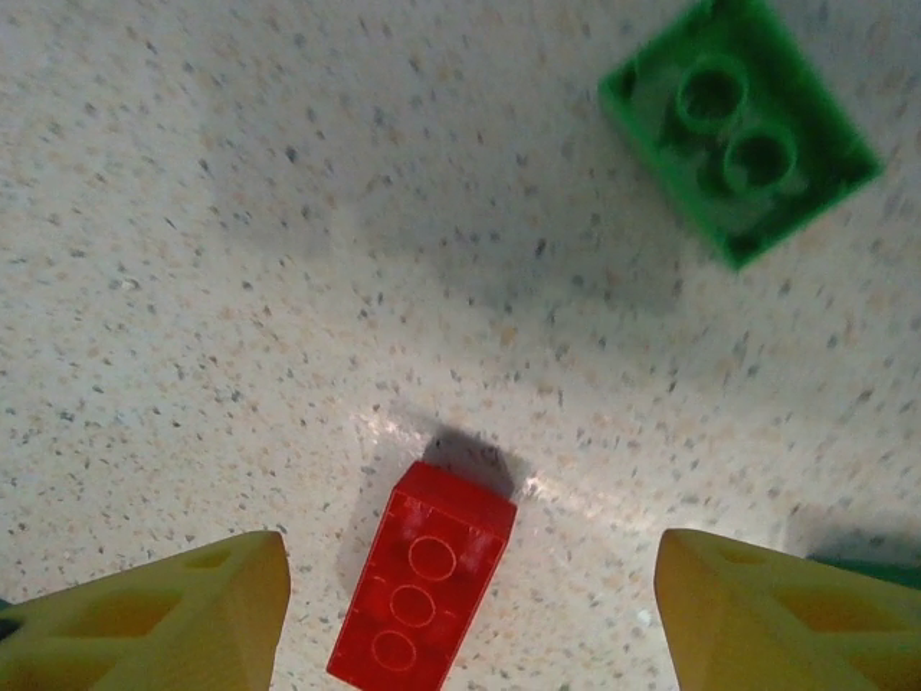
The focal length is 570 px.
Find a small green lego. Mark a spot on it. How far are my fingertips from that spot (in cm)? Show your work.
Where the fingertips would meet: pixel (471, 560), depth ≈ 9.3 cm
Small green lego: pixel (721, 104), depth ≈ 11.3 cm
Ahead = object depth - fingertip depth = 11.3 - 9.3 = 2.0 cm
Right of the fingertips ≈ 5.1 cm
Down from the fingertips ≈ -8.5 cm
Straight-line distance = √(ahead² + right² + down²) = √(2.0² + 5.1² + (-8.5)²) = 10.1 cm
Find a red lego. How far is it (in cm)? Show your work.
Position in the image: (446, 526)
Edges: (365, 564), (473, 611)
Size in the image = √((473 - 365)² + (611 - 564)²) = 118 px
Actual size ≈ 3.1 cm
Distance from the camera = focal length · actual size / size in the image = 570 · 3.1 / 118 = 15.0 cm
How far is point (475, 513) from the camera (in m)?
0.143
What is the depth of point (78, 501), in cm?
19.7
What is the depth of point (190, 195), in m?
0.163
